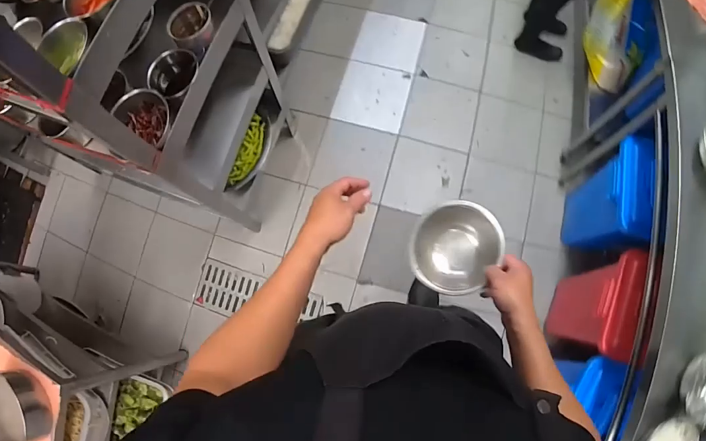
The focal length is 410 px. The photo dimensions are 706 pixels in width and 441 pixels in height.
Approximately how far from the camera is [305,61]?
1.65 m

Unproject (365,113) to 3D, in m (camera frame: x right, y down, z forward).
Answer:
(0.053, -0.445, 1.647)

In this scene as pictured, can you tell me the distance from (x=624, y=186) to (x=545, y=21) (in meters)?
0.97

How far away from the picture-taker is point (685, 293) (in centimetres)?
62.1

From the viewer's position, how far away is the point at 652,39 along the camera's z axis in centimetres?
114.8

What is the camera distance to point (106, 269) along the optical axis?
158.5cm

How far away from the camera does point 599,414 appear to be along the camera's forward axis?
32.76 inches

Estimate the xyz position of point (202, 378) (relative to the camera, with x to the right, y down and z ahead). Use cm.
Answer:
(-17.8, 19.2, 43.6)

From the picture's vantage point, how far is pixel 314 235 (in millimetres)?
561

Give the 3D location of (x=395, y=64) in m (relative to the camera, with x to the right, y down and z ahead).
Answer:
(0.181, -0.666, 1.649)

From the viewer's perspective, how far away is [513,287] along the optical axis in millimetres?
566

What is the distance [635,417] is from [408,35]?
1676mm

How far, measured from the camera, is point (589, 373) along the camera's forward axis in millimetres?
906

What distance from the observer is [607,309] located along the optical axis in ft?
3.08

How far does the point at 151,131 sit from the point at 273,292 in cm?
48.9
